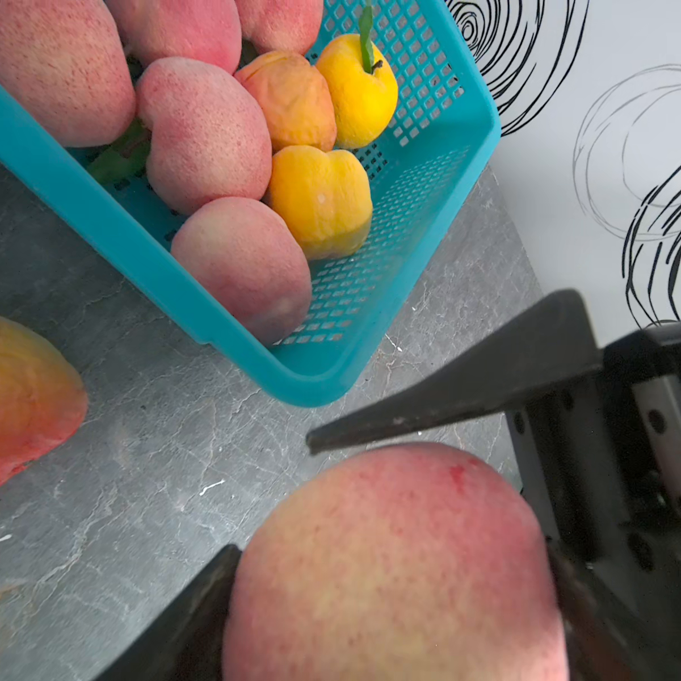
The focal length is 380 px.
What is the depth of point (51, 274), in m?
0.204
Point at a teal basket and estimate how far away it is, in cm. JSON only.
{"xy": [425, 162], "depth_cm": 37.8}
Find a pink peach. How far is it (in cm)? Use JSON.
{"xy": [210, 159], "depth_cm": 20.4}
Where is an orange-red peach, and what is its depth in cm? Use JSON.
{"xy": [395, 577], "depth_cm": 6.5}
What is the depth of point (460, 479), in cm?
8.1
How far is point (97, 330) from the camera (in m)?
0.212
